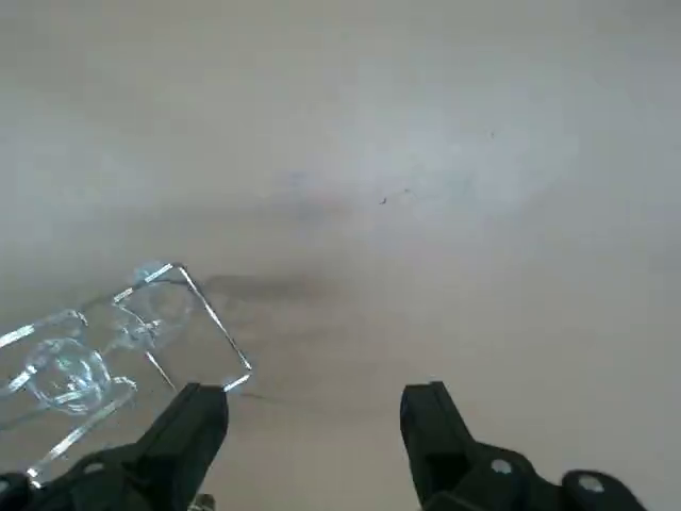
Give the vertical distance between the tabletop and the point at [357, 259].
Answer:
It's 0.0 centimeters up.
